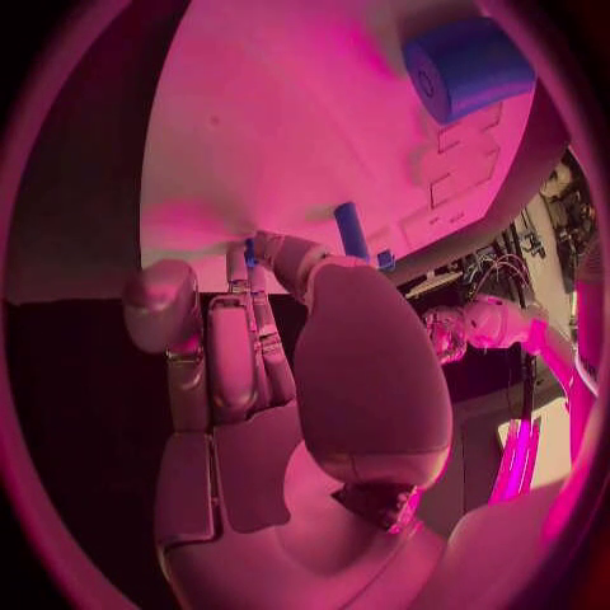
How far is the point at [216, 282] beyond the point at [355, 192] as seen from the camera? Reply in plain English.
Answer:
75 millimeters.
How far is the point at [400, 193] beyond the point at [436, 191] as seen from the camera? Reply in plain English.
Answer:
28 millimeters.
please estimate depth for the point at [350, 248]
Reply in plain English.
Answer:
Roughly 126 millimeters from the viewpoint.
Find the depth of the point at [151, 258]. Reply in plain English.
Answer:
Looks like 118 millimeters.
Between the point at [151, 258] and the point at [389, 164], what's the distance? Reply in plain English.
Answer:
~205 millimeters
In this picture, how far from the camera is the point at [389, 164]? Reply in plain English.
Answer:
Maybe 103 millimeters.
